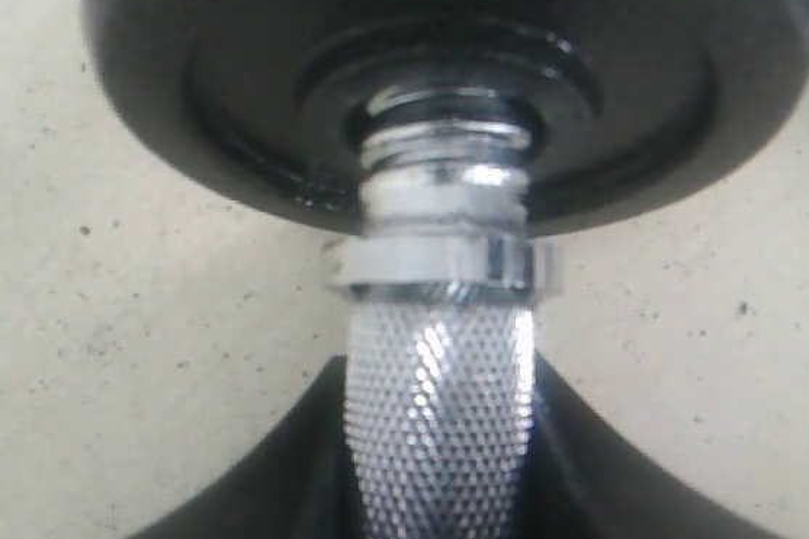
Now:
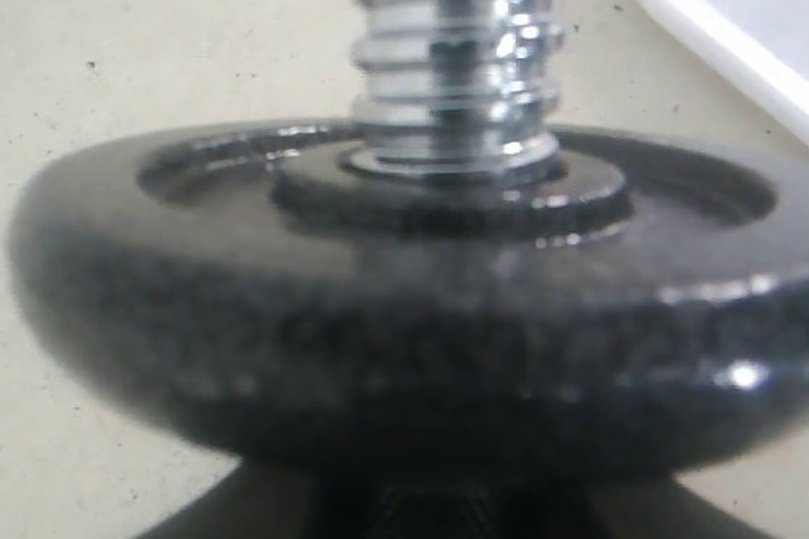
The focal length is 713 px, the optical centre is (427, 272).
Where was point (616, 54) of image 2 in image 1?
out of view
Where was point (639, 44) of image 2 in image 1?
out of view
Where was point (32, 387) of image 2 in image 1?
out of view
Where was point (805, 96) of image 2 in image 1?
out of view
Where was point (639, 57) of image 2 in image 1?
out of view
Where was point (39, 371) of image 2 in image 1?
out of view
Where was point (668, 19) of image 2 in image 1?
out of view
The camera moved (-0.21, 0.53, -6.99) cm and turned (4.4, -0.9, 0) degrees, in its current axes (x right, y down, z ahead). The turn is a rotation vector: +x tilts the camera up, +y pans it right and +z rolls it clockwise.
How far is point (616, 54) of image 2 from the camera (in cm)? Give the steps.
Match in image 1: out of view, so can't triangulate
Depth ≈ 22.5 cm
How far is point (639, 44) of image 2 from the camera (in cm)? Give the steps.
Match in image 1: out of view, so can't triangulate
Depth ≈ 22.5 cm
